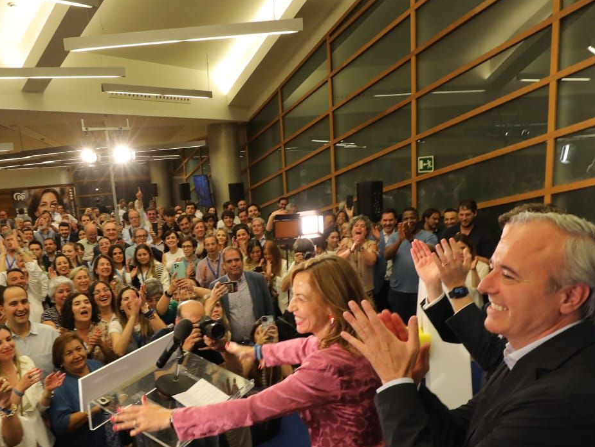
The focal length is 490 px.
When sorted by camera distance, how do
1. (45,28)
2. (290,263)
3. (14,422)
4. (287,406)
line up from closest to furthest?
(287,406), (14,422), (290,263), (45,28)

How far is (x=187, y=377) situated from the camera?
1.77 metres

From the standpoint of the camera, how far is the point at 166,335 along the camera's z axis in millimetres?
1949

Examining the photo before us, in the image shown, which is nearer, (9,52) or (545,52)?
(545,52)

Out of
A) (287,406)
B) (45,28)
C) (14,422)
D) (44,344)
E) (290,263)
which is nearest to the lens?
(287,406)

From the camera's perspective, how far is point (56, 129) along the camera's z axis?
13899 millimetres

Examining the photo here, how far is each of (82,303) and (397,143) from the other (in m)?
6.15

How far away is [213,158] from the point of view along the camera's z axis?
1415 cm

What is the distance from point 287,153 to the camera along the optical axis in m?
12.0

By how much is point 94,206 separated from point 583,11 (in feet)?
51.9

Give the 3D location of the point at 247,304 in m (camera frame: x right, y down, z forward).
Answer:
(-0.41, 0.66, 3.88)

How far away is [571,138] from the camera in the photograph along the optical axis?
5293 millimetres

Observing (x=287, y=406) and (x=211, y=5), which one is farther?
(x=211, y=5)

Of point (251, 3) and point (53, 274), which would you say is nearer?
point (53, 274)

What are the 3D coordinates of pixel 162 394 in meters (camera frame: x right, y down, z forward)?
(-0.49, 0.62, 1.69)

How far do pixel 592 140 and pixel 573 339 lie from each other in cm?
465

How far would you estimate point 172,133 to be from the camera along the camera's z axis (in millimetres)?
17323

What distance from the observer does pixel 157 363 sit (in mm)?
1731

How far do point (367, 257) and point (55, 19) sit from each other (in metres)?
5.73

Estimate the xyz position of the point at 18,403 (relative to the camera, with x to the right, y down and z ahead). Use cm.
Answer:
(-129, 83, 207)

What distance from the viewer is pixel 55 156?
14568 millimetres

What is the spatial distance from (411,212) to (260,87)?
726 cm

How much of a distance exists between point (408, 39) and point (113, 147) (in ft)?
15.5
